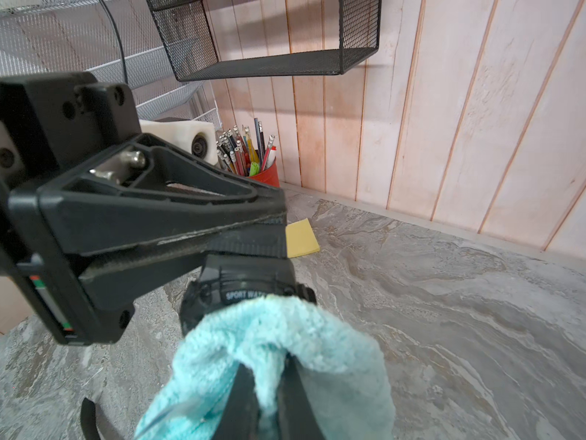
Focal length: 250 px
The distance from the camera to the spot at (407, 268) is 39 centimeters.
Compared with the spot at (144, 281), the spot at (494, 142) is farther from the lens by 28 centimeters.
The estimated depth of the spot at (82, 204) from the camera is 7 centimeters.
